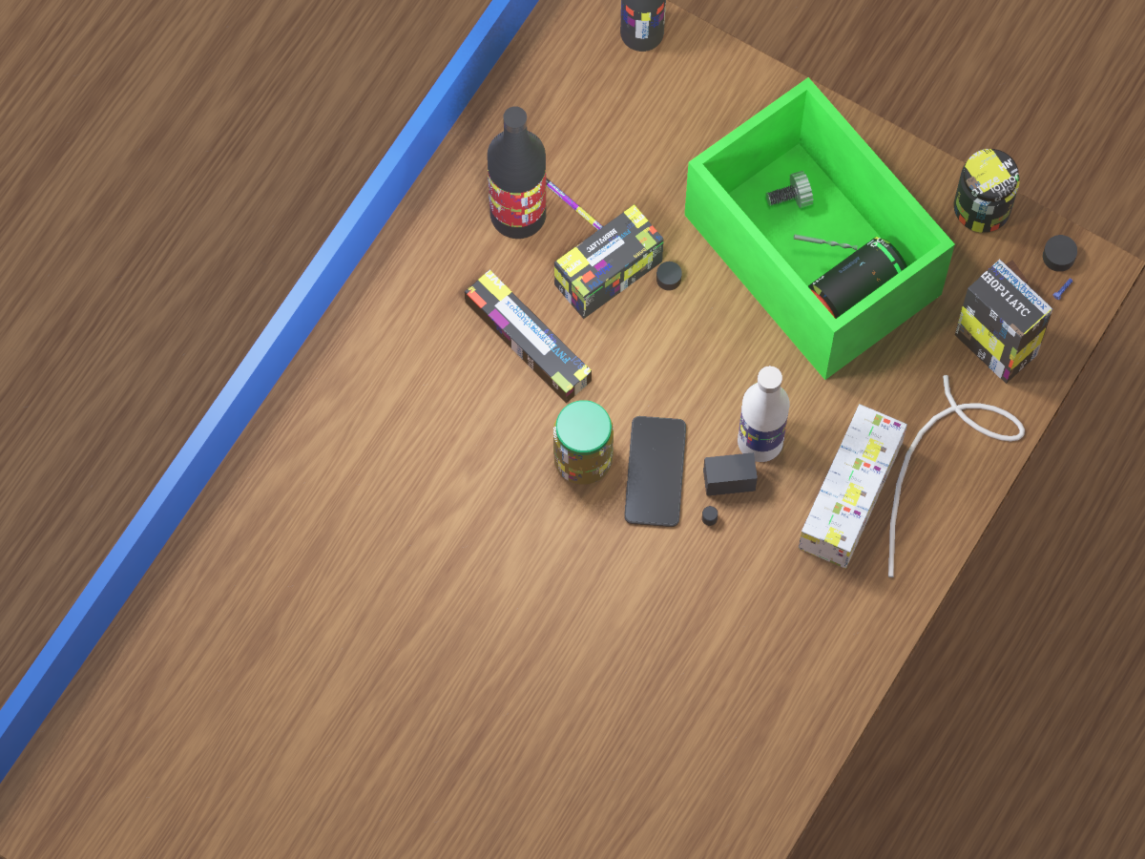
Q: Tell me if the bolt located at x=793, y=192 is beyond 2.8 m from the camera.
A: Yes
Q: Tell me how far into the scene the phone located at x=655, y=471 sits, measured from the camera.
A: 4.58 m
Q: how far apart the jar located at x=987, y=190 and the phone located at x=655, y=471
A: 0.57 m
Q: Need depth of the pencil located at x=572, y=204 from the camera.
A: 4.71 m
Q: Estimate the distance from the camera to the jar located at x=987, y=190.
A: 4.61 m
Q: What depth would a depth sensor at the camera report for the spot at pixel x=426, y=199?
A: 4.73 m
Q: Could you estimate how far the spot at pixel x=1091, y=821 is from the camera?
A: 5.13 m
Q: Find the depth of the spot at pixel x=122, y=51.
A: 5.56 m
